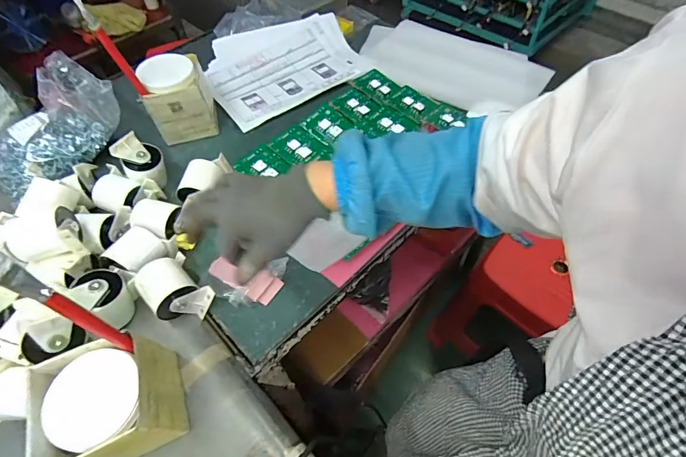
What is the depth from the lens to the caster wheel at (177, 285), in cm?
52.4
